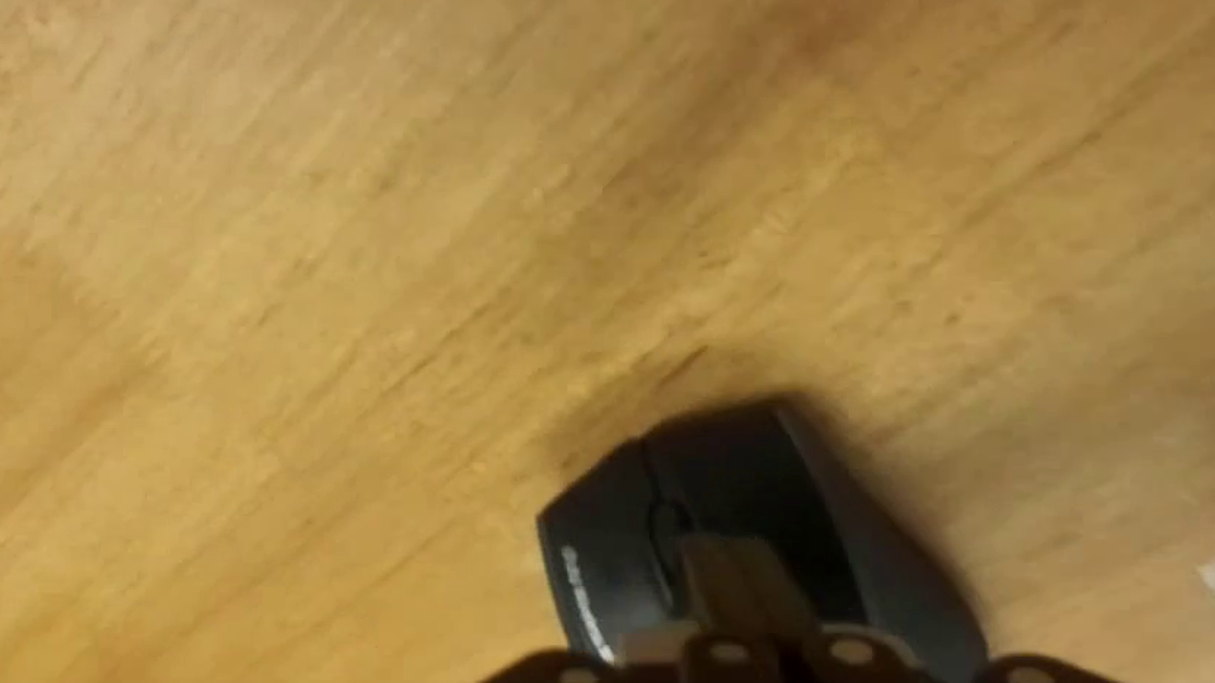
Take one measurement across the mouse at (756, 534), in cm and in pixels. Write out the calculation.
Physical span ≈ 7.4 cm
Edges: (538, 517), (925, 548)
Span in the image = sqrt((925 - 538)^2 + (548 - 517)^2) = 388 px
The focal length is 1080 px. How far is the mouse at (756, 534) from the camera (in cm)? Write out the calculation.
Distance = focal length * physical span / span in the image = 1080 * 7.4 / 388 = 20.6 cm
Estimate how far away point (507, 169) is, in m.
0.191
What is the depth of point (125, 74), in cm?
19.6
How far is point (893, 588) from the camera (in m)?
0.187
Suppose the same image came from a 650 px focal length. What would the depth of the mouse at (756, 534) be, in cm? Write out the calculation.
Distance = focal length * physical span / span in the image = 650 * 7.4 / 388 = 12.4 cm
